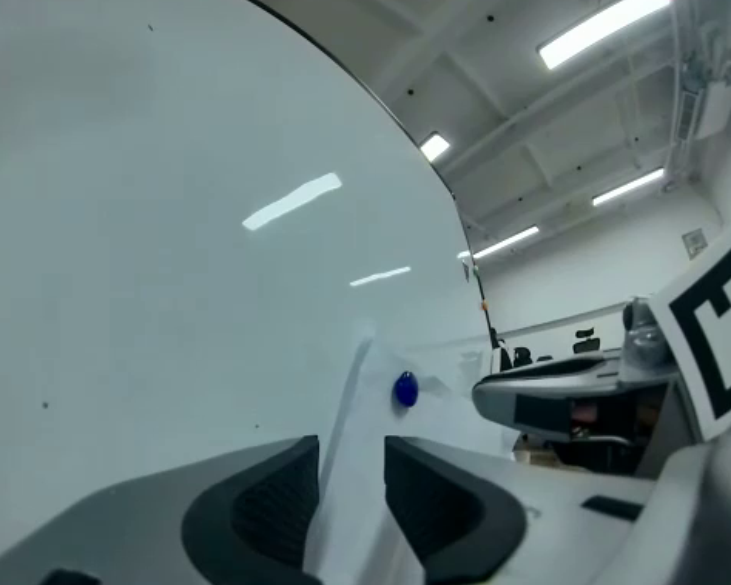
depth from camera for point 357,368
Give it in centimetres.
14.5 cm
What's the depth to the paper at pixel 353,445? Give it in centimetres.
12.0 cm
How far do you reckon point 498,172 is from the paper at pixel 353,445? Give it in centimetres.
426.4 cm
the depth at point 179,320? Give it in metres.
0.075 m
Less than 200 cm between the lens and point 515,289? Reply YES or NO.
NO
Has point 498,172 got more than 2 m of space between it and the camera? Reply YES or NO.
YES
